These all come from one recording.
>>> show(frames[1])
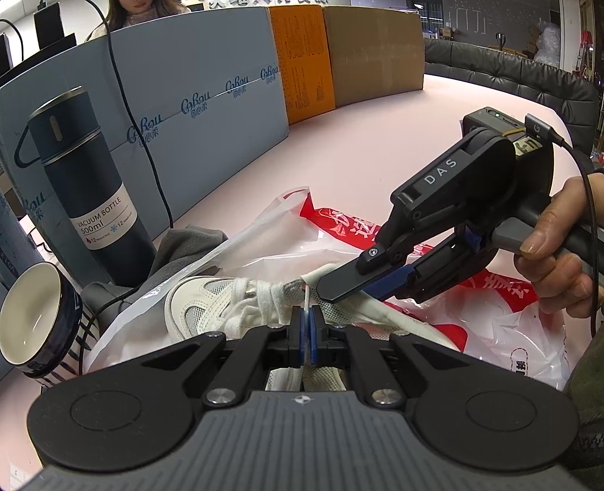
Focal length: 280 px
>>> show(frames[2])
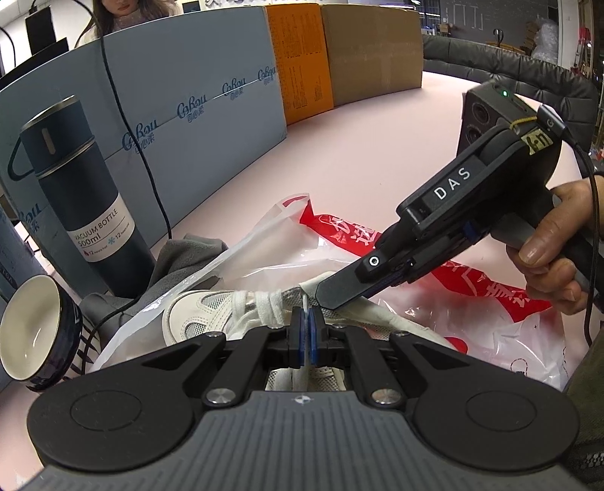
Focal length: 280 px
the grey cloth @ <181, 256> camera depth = 251 mm
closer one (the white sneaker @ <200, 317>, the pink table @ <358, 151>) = the white sneaker
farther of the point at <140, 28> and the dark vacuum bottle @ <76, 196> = the point at <140, 28>
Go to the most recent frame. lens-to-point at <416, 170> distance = 399 mm
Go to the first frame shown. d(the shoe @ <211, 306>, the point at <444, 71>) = 2317 mm
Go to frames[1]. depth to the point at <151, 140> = 301 mm
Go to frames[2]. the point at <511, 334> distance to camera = 177 mm
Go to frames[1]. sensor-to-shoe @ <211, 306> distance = 189 mm
